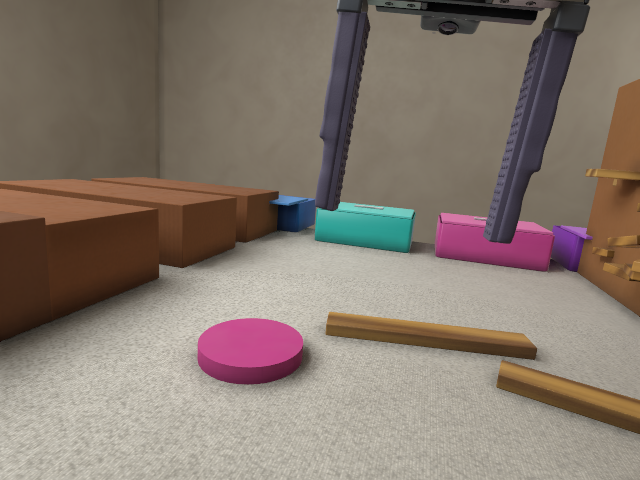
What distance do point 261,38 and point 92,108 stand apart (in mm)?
1351

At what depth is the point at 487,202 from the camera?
2721mm

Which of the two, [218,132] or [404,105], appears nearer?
[404,105]

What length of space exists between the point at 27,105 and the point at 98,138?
525 mm

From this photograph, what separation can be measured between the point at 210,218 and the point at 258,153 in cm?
240.2

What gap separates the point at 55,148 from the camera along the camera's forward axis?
245.4cm

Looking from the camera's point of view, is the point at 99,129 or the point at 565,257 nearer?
the point at 565,257

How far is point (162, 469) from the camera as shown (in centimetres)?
28.5

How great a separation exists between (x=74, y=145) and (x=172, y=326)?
2649 mm

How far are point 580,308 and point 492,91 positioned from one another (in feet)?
7.54

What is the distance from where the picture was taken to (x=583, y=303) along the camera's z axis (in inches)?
29.47

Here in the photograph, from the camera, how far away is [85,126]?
104.06 inches

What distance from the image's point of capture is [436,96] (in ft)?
8.82

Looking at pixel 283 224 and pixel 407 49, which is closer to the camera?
pixel 283 224

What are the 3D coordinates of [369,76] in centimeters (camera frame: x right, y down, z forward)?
(36.5, -120.5, 279.0)

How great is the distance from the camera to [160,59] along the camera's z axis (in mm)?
3229

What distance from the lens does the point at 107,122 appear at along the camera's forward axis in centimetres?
281.6

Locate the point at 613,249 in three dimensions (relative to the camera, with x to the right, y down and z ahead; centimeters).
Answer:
(63.8, 2.1, 82.2)

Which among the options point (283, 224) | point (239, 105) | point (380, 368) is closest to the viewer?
point (380, 368)

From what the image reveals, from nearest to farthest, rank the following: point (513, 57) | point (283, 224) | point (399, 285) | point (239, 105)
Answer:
point (399, 285) → point (283, 224) → point (513, 57) → point (239, 105)

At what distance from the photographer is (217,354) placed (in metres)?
0.41

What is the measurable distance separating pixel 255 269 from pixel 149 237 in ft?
0.73

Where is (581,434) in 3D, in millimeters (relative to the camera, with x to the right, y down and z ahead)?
(250, 186, 361)
